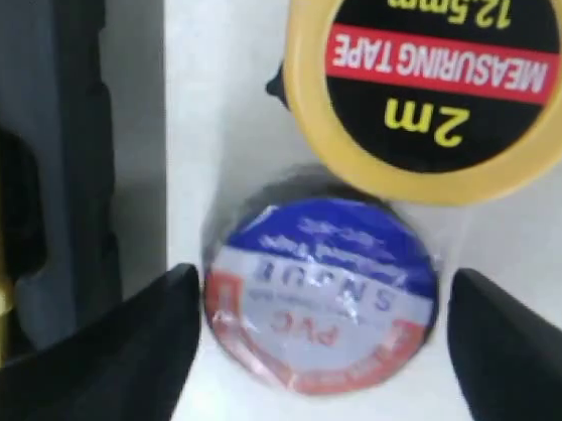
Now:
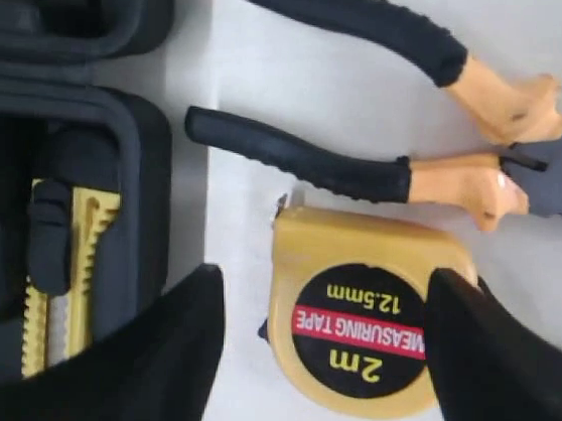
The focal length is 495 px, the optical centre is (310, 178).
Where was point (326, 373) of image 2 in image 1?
[377, 136]
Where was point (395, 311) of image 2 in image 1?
[501, 24]
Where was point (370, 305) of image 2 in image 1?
[460, 17]
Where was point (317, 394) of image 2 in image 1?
[363, 171]
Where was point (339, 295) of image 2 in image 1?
[409, 2]
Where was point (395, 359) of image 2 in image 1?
[491, 106]
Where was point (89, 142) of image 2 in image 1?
out of view
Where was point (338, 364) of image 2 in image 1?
[398, 121]
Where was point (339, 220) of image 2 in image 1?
out of view
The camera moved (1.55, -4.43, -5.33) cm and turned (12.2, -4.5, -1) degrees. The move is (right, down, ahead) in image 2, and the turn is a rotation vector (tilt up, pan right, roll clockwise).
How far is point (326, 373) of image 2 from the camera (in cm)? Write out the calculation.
Same point in image 1: (377, 136)
Lens distortion: small
Without the rotation = (377, 136) rotated by (-12.2, 4.5, 1) degrees = (417, 244)
Shift in y = 244 - 373 = -129 px
Pixels from centre = 244 - 178 = 66 px
Depth = (focal length * move down - pixels from centre * move ahead) / shift = (495 * (-4.43) - 66 * (-5.33)) / (-129) = (-2192.85 - (-351.78)) / (-129) = -1841.07 / (-129) = 14.3 cm
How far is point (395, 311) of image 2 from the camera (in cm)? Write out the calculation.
Same point in image 1: (501, 24)
Lens distortion: small
Without the rotation = (501, 24) rotated by (-12.2, 4.5, 1) degrees = (540, 134)
Shift in y = 134 - 311 = -177 px
Pixels from centre = 134 - 178 = -44 px
Depth = (focal length * move down - pixels from centre * move ahead) / shift = (495 * (-4.43) - (-44) * (-5.33)) / (-177) = (-2192.85 - 234.52) / (-177) = -2427.37 / (-177) = 13.7 cm
